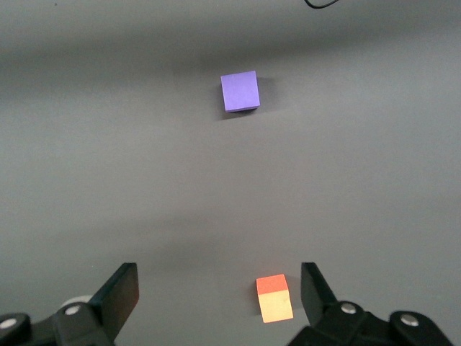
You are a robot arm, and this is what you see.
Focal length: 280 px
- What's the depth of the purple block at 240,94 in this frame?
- 48 centimeters
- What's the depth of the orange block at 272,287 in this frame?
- 56 centimeters
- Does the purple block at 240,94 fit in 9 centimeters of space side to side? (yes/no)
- yes
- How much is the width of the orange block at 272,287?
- 6 centimeters
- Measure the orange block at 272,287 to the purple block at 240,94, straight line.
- 38 centimeters
